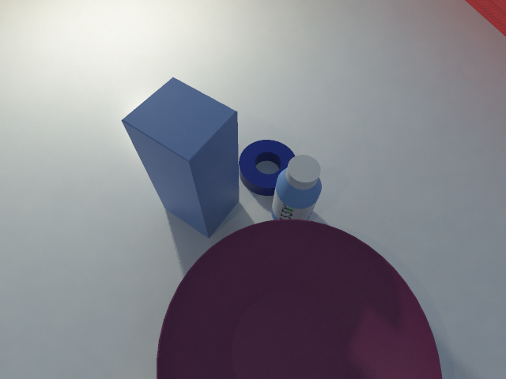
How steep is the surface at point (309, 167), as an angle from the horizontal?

0°

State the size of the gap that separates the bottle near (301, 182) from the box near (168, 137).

1.5 inches

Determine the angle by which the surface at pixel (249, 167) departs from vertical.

90°

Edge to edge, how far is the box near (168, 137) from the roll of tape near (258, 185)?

0.8 inches

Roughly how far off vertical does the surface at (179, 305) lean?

31°

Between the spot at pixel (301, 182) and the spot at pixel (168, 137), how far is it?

4.7 inches

